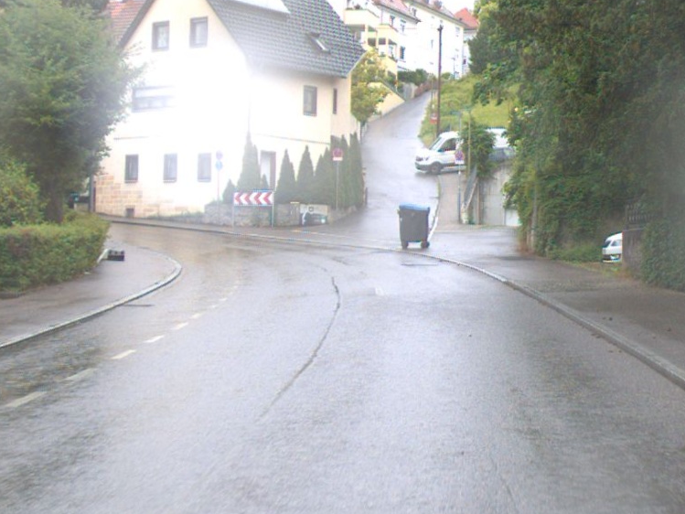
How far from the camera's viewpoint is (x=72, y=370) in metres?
15.3

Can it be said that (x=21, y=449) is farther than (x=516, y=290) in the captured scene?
No

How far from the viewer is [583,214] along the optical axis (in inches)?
1651

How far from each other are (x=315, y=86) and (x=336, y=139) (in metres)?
5.24

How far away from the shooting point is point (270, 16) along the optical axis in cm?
7189

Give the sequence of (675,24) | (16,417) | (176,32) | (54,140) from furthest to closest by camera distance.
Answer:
(176,32)
(54,140)
(675,24)
(16,417)

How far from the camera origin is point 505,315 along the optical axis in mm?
22730

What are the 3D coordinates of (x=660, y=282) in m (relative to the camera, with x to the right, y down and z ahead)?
(6.28, 0.48, 28.81)

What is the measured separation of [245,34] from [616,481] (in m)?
61.1

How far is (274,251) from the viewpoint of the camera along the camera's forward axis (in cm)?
6598

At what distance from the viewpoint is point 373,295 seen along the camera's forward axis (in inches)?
1079

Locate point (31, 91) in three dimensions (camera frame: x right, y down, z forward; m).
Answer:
(-6.26, -3.22, 31.19)

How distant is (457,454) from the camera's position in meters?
9.71

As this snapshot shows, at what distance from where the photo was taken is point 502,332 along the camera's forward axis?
1927cm

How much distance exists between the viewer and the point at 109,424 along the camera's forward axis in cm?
1126

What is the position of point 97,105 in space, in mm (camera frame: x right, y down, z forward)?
(-5246, -3126, 32932)

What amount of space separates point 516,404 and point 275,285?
177 feet

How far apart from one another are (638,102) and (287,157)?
4248 cm

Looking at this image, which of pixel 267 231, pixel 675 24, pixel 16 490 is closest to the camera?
pixel 16 490

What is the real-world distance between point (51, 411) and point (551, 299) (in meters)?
14.2

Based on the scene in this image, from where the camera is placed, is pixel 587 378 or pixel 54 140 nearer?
pixel 587 378

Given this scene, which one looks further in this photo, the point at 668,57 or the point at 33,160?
the point at 33,160

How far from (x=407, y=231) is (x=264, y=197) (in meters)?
17.5
